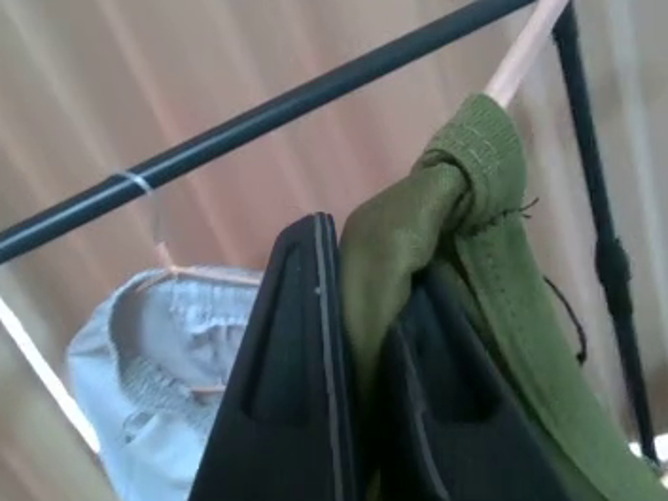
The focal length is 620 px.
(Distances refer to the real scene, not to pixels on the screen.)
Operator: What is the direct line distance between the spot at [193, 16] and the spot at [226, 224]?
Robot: 21.5 centimetres
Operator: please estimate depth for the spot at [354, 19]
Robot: 65.3 centimetres
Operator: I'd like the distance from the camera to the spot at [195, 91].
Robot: 61.4 centimetres
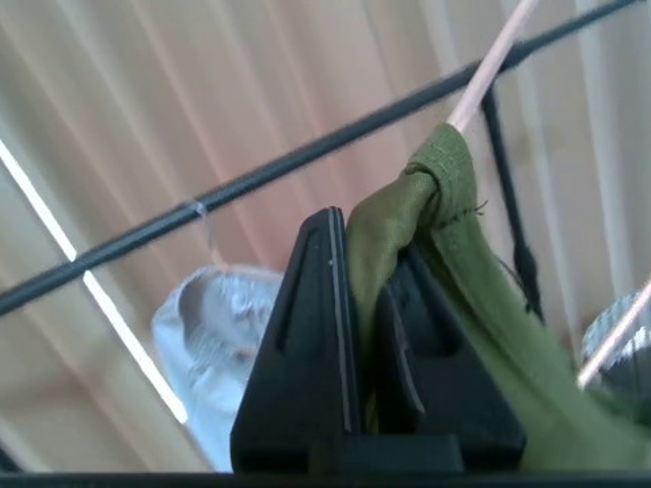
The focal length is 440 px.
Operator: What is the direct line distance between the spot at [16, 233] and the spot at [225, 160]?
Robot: 29.0 centimetres
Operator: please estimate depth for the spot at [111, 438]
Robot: 71.5 centimetres
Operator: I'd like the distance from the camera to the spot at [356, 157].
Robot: 72.8 centimetres
